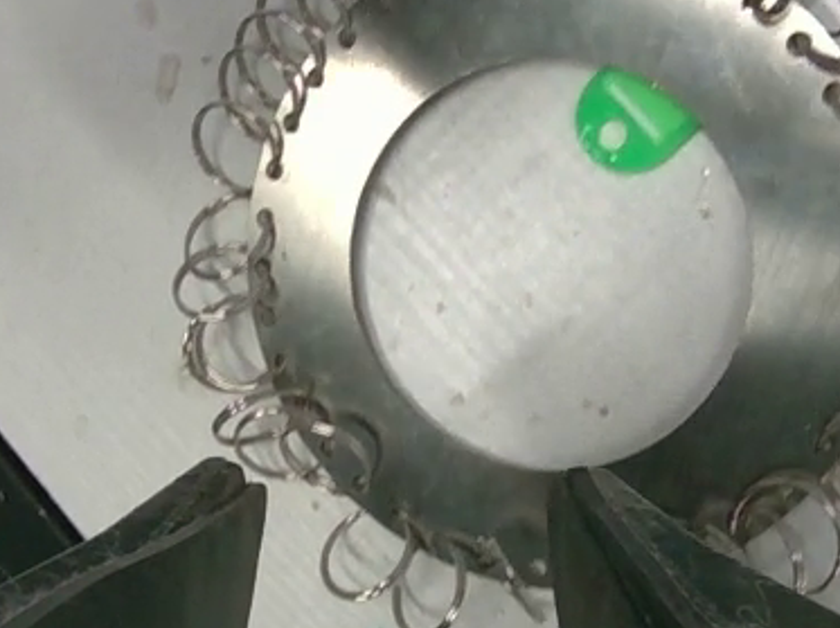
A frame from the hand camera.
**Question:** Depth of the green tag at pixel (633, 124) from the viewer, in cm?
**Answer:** The green tag at pixel (633, 124) appears at a camera distance of 19.8 centimetres.

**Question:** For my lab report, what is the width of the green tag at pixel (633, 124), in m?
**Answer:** In reality, the green tag at pixel (633, 124) is 0.022 metres wide.

